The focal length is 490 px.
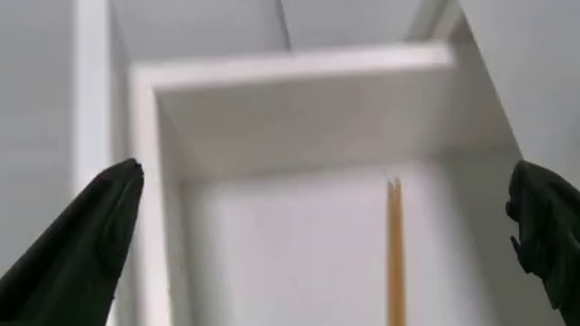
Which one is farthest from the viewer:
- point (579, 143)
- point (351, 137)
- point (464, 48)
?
point (351, 137)

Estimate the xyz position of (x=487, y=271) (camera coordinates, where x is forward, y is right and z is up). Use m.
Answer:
(0.393, 0.163, -0.090)

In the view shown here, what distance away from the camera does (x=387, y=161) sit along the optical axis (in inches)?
17.07

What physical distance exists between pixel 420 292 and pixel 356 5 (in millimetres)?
300

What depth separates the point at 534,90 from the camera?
0.241 metres

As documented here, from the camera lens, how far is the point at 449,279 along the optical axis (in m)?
0.390

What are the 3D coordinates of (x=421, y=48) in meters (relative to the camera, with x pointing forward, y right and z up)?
(0.322, 0.086, 0.075)

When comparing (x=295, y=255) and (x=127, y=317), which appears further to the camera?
(x=295, y=255)

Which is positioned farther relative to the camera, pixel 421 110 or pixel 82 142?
pixel 421 110

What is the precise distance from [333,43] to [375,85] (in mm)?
295

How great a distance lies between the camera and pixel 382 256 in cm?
39.6

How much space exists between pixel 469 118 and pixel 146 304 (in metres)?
0.284

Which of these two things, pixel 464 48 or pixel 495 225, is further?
pixel 495 225

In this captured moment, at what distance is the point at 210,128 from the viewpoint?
34.8 cm

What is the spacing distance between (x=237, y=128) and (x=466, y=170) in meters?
0.214

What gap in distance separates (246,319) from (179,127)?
0.154m

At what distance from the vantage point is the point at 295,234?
40.1 cm

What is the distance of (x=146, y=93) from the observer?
29.2 centimetres

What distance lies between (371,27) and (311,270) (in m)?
0.244

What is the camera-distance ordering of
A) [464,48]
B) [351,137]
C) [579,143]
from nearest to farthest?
[579,143] < [464,48] < [351,137]

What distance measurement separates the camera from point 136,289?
23.9cm

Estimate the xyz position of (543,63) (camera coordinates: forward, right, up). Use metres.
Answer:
(0.234, 0.122, 0.048)

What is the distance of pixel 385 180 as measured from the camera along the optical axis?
0.425m
